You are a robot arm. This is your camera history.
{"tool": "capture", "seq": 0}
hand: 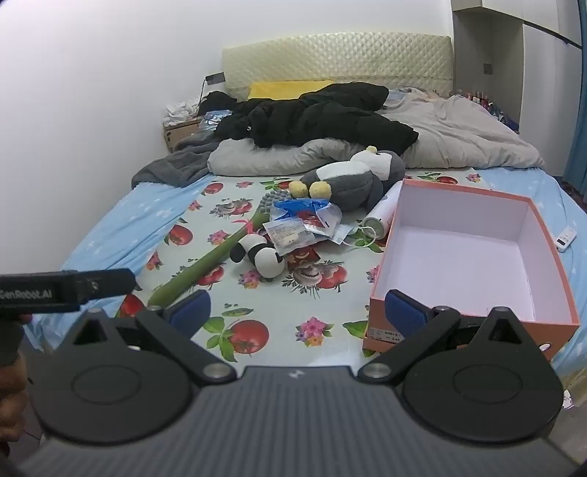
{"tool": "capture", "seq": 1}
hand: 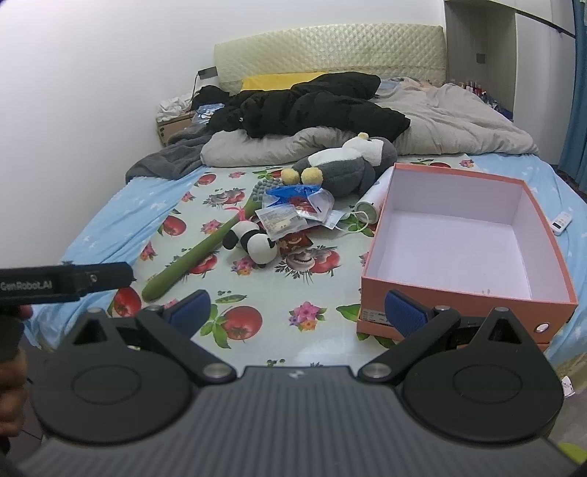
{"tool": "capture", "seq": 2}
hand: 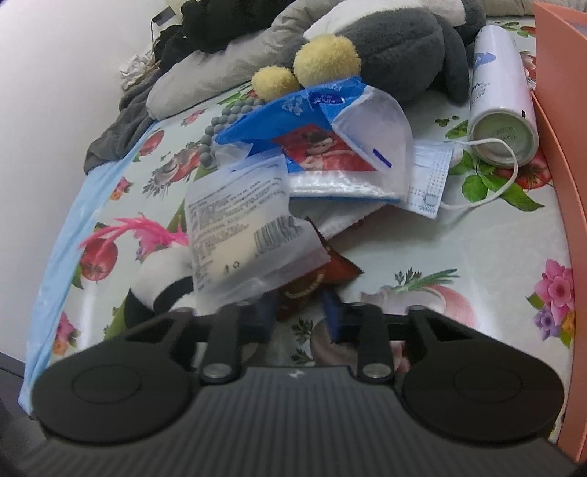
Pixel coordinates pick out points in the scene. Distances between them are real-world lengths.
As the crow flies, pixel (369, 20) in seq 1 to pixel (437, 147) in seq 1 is 5.1 ft.
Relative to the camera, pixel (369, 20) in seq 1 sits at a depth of 5.2 ft.
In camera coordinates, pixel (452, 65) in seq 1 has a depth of 5.3 ft.
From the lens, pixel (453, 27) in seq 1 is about 4.7 ft away.
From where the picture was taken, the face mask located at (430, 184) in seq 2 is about 0.5 ft away.
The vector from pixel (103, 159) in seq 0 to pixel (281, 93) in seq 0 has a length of 4.2 ft.
